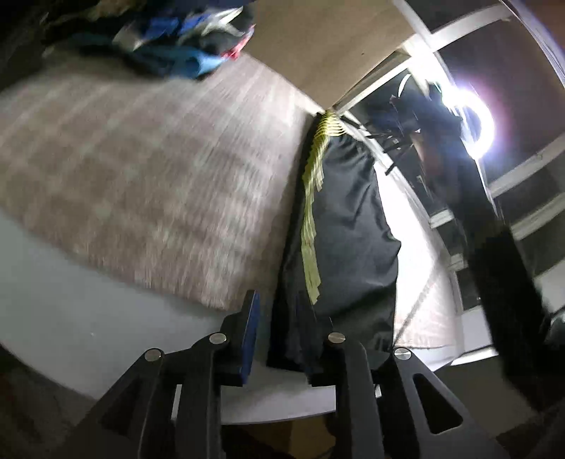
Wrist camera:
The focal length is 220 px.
Question: Give me the direct distance from point column 283, row 67 to point column 283, row 392. (Unit: m) Number only.
Answer: 0.624

Question: Give me the direct distance from point column 140, row 213 to point column 221, row 300. (Unit: m) Number only.
Answer: 0.089

Question: Give me the direct distance from point column 375, row 269 to point column 149, row 342. (Unit: m) Number only.
Answer: 0.307

Question: What's the front-to-back distance from point column 221, row 300 to point column 225, row 126, relative to the camera (m)? Number only.
Answer: 0.085

Question: Tell me the distance between the camera and point column 149, row 342. (Unit: m) Number only.
Answer: 0.105

Question: How far back from the lens is point column 375, row 269 (m)? Number only.
Answer: 0.310

